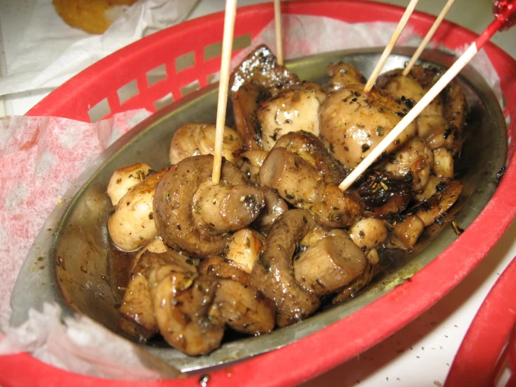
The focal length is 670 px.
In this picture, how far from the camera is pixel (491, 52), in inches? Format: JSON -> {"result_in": 12.1}
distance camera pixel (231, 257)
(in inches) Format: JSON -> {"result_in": 9.7}
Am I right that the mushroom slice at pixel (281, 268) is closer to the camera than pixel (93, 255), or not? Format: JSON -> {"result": true}
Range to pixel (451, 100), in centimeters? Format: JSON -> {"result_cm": 29.5}
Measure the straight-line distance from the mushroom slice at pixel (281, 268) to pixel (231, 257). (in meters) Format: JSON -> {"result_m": 0.026}
